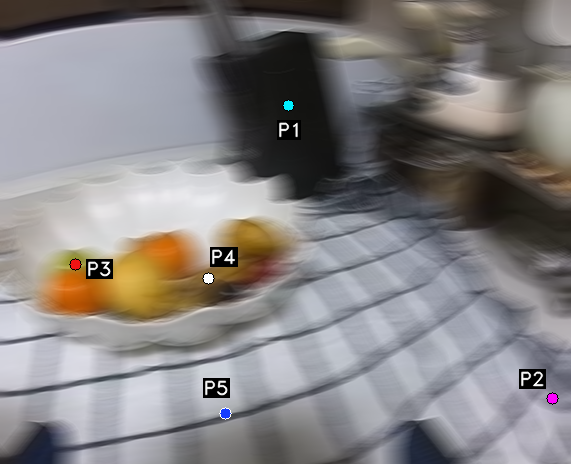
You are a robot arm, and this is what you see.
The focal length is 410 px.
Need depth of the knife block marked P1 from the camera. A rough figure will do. 48 cm
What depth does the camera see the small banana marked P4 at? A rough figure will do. 33 cm
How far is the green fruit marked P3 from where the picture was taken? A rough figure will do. 31 cm
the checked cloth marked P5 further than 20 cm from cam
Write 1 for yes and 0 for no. 1
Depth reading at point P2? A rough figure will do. 28 cm
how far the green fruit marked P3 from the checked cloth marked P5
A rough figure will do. 18 cm
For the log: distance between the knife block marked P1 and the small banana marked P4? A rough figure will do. 25 cm
